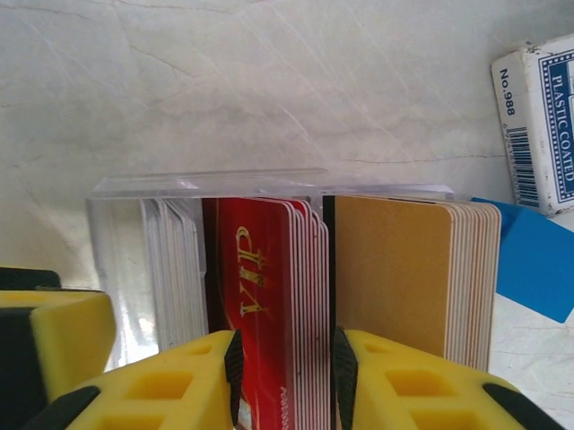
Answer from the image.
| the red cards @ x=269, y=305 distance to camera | 9.3 cm |
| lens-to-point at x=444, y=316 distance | 7.4 cm |
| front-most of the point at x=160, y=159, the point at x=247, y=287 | the point at x=247, y=287 |
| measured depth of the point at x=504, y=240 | 12.4 cm |
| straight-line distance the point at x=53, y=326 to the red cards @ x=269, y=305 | 5.0 cm |
